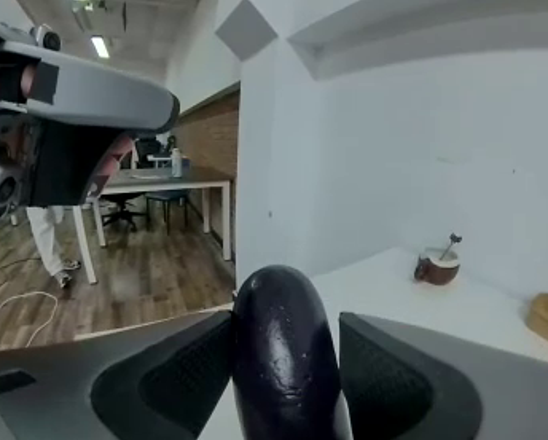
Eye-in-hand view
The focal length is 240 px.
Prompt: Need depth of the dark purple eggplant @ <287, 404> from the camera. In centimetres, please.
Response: 8.7 cm.

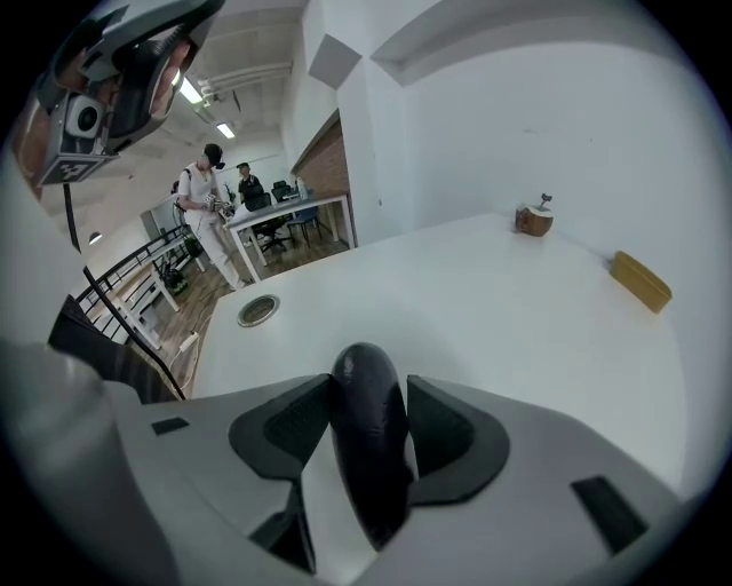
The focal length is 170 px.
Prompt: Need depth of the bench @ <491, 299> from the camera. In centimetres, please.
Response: 19.6 cm.

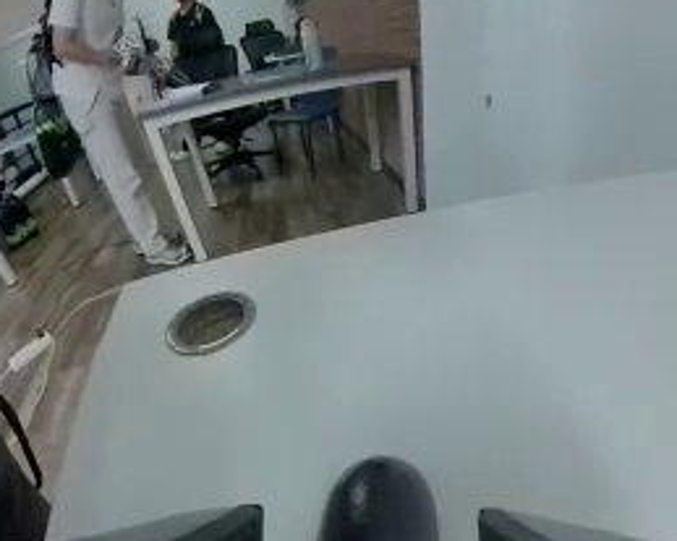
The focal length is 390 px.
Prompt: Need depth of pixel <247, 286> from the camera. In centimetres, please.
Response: 32.0 cm.

